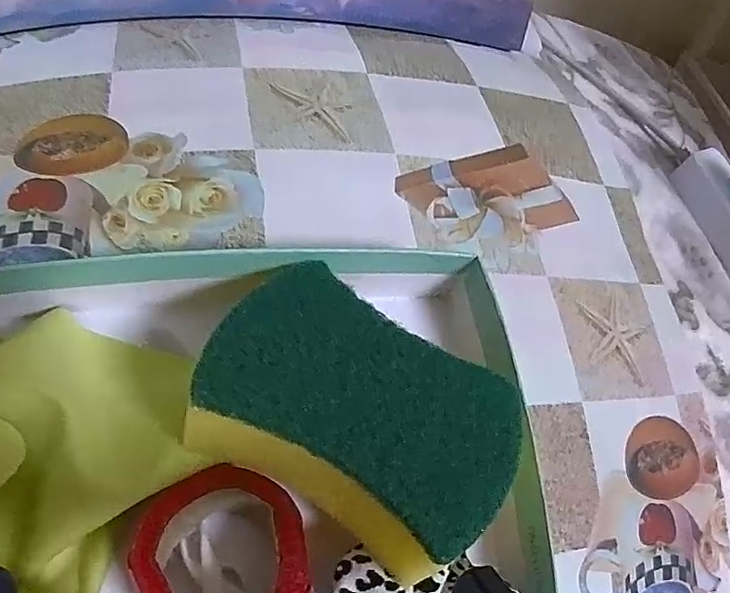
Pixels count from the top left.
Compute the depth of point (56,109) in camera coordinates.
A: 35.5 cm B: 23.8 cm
B: 23.8 cm

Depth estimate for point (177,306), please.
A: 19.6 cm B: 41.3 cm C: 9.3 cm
A: 19.6 cm

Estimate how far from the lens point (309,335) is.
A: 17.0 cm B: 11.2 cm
A: 17.0 cm

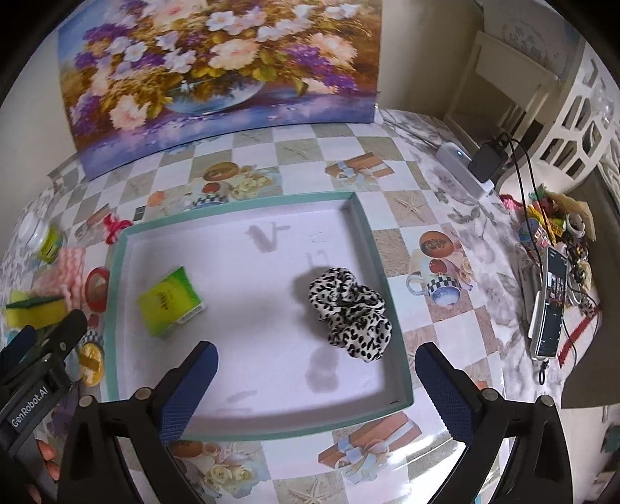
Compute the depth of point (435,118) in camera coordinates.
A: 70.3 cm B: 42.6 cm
B: 42.6 cm

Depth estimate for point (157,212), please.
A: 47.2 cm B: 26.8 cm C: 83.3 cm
B: 26.8 cm

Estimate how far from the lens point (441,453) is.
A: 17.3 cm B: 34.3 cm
A: 17.3 cm

